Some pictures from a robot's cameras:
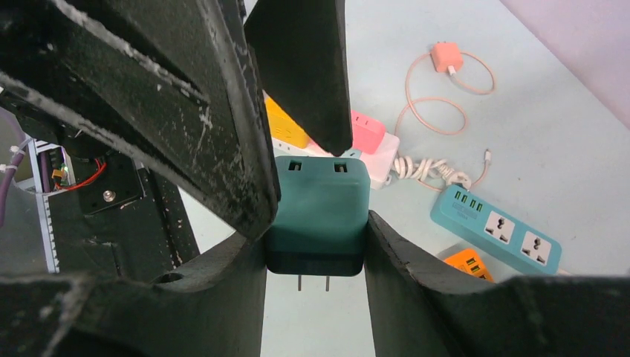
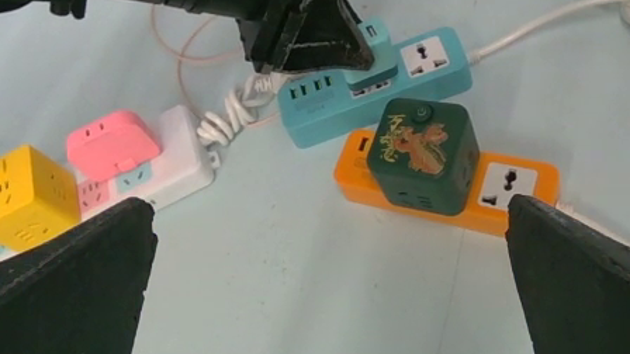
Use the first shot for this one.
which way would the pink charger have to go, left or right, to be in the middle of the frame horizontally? left
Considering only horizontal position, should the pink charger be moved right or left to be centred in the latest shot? right
